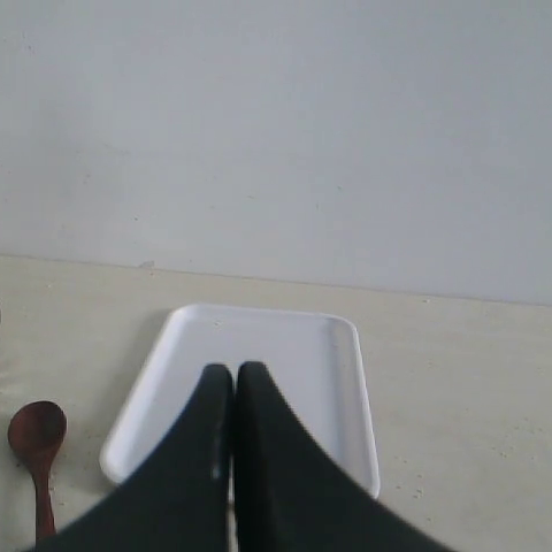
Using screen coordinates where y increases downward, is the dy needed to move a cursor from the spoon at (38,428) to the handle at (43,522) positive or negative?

Positive.

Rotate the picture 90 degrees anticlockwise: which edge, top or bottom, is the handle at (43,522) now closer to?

Bottom.

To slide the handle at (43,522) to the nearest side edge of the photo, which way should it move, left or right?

Left.

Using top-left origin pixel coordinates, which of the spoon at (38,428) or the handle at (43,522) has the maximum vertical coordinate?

The handle.

